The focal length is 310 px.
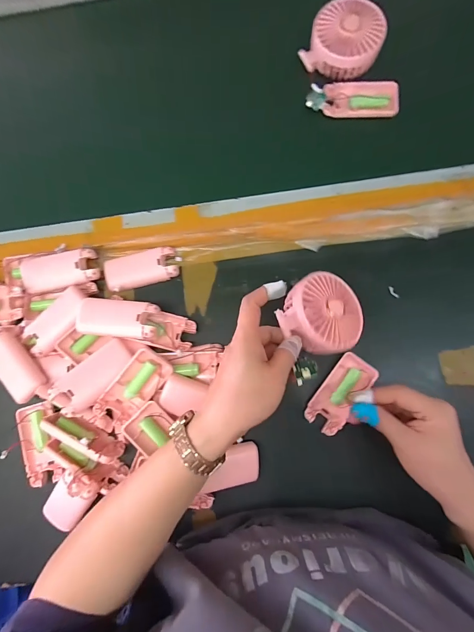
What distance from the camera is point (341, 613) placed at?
21.1 cm

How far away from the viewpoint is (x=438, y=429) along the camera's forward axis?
27.9 centimetres

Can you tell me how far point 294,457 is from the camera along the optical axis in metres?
0.45

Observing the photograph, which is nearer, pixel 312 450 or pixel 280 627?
pixel 280 627

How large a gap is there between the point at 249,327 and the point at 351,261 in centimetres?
21.7

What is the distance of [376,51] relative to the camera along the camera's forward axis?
0.39m

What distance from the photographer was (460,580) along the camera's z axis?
24.3 cm

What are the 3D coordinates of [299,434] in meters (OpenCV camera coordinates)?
(0.091, 0.173, 0.452)

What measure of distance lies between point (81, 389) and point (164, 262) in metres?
0.19

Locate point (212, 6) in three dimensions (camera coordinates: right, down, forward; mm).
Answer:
(-40, -509, 508)

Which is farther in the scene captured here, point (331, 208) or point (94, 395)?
point (331, 208)

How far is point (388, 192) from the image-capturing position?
0.40 metres

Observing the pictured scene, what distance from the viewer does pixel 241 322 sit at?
0.948 ft

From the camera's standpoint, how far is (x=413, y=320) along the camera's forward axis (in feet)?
1.39

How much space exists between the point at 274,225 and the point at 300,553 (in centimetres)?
34.7

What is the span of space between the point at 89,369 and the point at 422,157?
0.68 meters

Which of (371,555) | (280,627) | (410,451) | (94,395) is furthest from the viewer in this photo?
(94,395)

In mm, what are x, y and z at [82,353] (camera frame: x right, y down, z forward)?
(-190, 46, 379)

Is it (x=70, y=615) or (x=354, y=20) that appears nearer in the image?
(x=70, y=615)

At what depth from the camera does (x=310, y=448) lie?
44.3cm

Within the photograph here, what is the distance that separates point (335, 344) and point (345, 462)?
19.8 centimetres

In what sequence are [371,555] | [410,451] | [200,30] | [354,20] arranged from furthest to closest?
[200,30], [354,20], [410,451], [371,555]

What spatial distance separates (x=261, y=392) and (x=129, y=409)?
189mm
